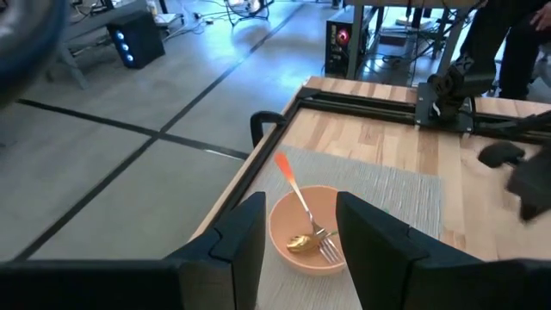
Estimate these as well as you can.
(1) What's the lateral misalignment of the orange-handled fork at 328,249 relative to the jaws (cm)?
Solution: Right by 7.0 centimeters
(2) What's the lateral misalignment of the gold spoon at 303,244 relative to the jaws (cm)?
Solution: Right by 3.1 centimeters
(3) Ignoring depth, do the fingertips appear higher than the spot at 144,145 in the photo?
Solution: No
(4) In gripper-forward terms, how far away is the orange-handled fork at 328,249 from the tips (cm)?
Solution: About 26.9 centimeters
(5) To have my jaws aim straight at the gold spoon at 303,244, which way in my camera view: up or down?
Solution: Down
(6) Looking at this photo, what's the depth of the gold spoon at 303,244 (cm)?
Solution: About 44.7 centimeters
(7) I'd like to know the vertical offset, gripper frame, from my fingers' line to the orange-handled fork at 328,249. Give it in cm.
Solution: Down by 23.1 centimeters
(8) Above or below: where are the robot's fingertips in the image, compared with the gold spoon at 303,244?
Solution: Above
